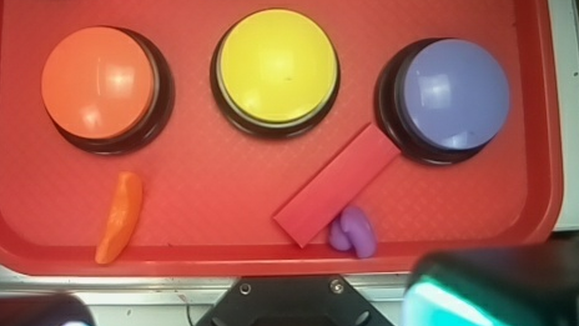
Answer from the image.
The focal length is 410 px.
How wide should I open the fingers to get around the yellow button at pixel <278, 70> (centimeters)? roughly 8.0 centimeters
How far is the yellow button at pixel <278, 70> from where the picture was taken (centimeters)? Approximately 25.1 centimeters.
